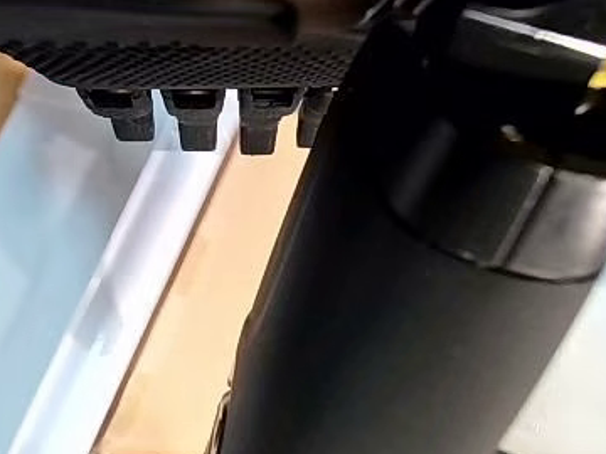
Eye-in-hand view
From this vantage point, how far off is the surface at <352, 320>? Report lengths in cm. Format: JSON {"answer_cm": 6.6}
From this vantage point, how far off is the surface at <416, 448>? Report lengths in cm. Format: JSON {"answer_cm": 7.6}
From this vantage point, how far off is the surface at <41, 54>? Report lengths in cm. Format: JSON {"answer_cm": 8.2}
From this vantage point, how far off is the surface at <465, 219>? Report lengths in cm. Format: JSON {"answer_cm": 5.6}
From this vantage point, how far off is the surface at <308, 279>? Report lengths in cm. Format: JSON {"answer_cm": 6.8}
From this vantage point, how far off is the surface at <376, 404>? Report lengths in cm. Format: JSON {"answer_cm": 7.2}
